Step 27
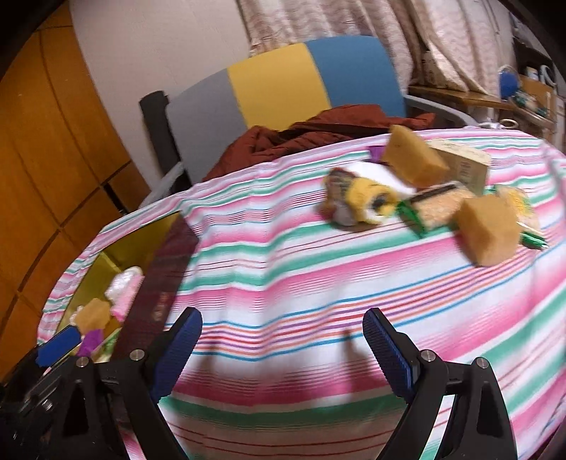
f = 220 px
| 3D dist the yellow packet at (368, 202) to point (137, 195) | 146 cm |
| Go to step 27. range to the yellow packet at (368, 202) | 18 cm |
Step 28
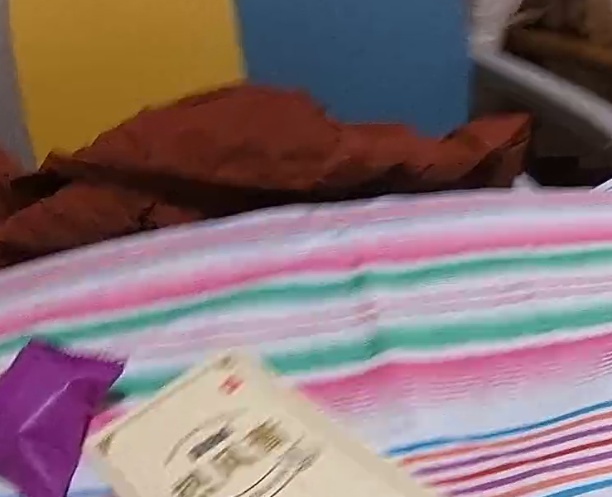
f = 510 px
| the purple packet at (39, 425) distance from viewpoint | 16 cm |
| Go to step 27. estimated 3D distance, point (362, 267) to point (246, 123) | 90 cm |
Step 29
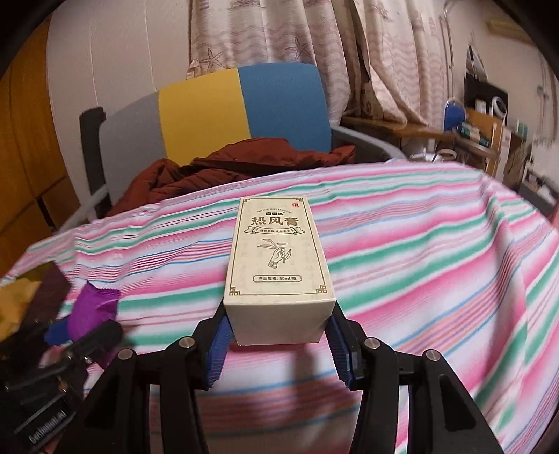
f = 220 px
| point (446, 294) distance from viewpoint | 15 cm |
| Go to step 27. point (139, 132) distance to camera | 106 cm |
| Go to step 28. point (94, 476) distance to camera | 16 cm |
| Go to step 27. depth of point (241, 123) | 85 cm |
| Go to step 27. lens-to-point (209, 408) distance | 12 cm |
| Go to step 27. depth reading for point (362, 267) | 18 cm |
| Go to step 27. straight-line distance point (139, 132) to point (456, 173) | 158 cm |
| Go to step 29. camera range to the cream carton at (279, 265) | 11 cm |
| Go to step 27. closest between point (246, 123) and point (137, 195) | point (246, 123) |
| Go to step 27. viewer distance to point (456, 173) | 20 cm |
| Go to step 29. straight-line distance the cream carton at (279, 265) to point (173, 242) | 21 cm |
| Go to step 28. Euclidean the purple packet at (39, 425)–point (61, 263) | 17 cm |
